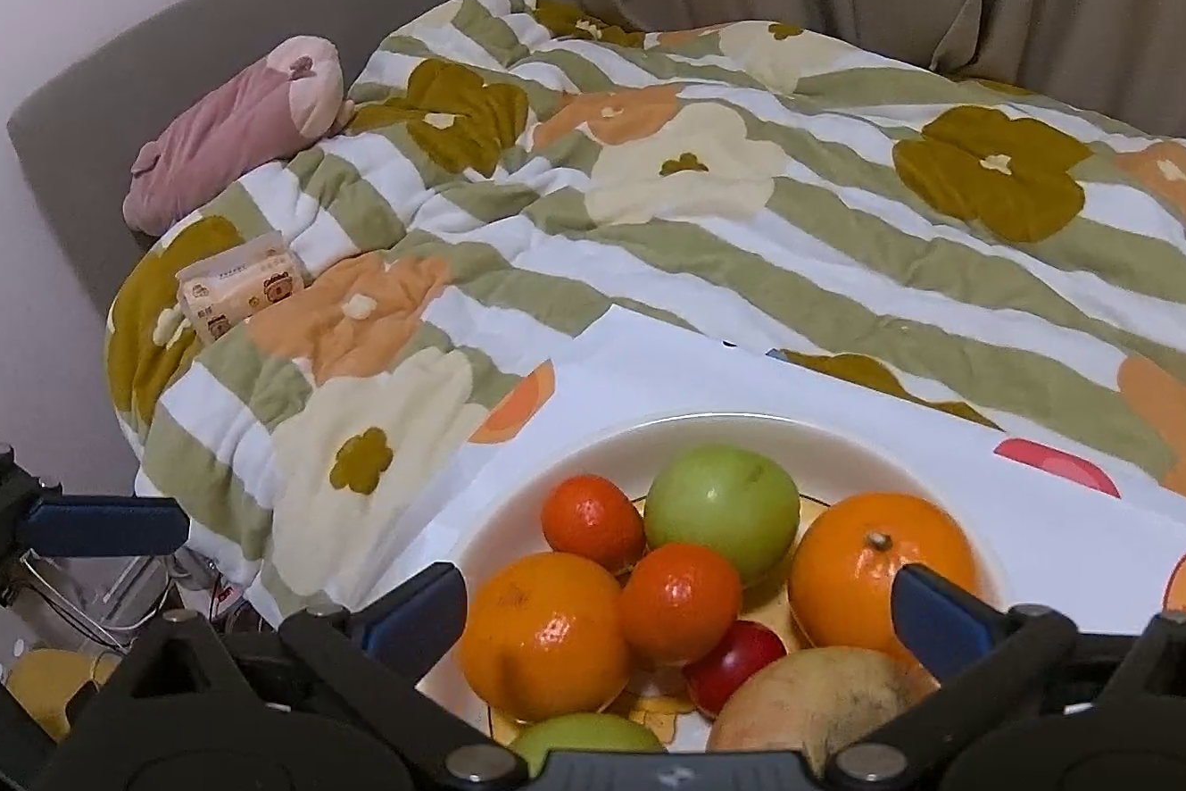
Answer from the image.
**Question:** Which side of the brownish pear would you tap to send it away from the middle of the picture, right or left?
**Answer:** left

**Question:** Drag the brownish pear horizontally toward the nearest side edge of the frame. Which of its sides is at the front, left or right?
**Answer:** right

